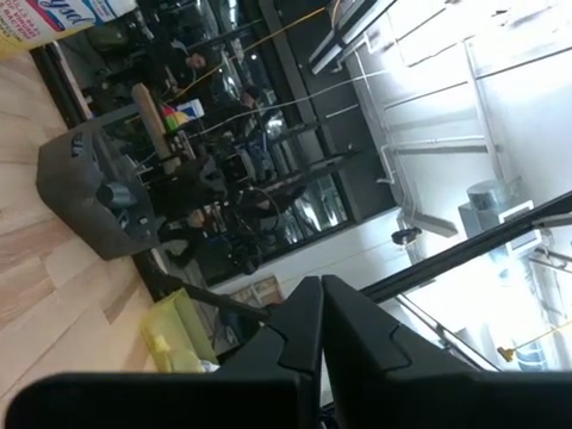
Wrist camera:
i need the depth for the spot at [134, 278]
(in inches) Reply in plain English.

Looking through the camera, the spot at [134, 278] is about 28.7 inches away.

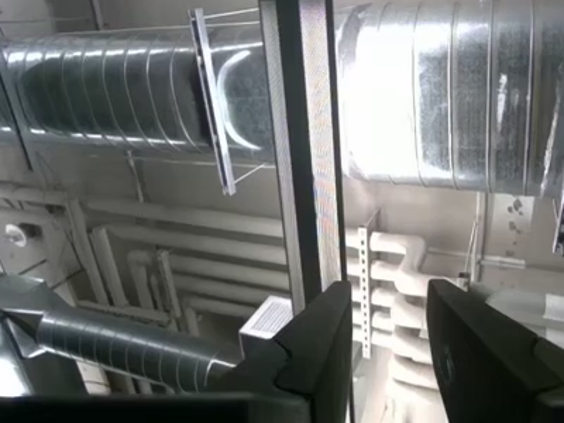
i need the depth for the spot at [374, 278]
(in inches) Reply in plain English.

Looking through the camera, the spot at [374, 278] is about 83.3 inches away.

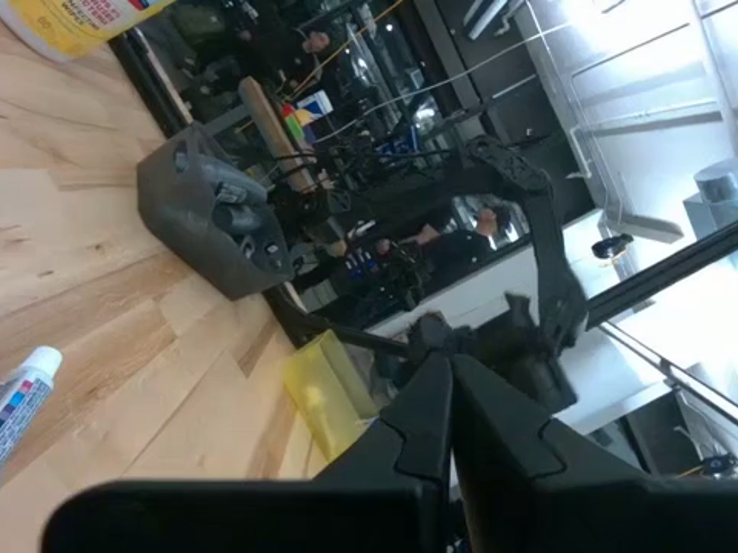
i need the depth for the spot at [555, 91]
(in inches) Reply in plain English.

Looking through the camera, the spot at [555, 91] is about 188.8 inches away.

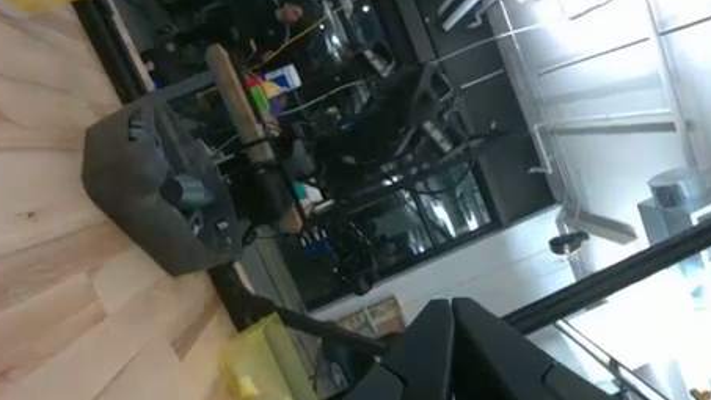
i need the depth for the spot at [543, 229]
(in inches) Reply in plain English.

Looking through the camera, the spot at [543, 229] is about 204.3 inches away.

